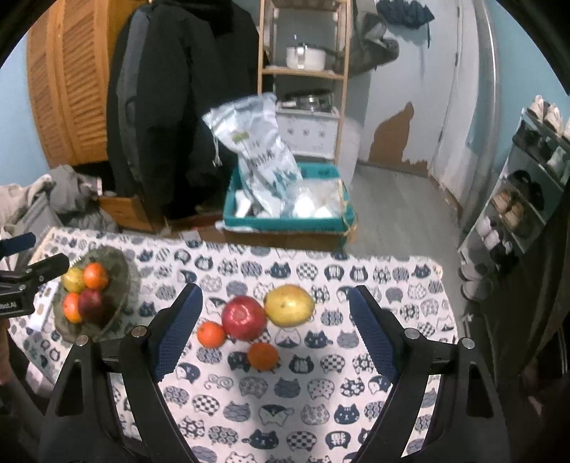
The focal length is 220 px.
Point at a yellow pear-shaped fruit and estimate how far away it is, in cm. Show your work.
Pixel: (289, 305)
Edge pixels: (265, 313), (312, 297)
Size in the image = √((312 − 265)² + (313 − 297)²) = 50 px
True size ≈ 7.7 cm
Depth = focal length × true size / size in the image = 220 × 7.7 / 50 = 33.9 cm
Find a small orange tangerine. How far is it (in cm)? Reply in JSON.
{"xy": [211, 334], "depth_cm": 29.6}
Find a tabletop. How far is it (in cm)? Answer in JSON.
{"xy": [356, 392], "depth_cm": 25.8}
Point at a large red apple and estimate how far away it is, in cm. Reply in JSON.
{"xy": [244, 317], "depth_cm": 30.5}
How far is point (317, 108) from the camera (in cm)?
73.9
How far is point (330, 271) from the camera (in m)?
0.41
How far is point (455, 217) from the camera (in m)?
1.16
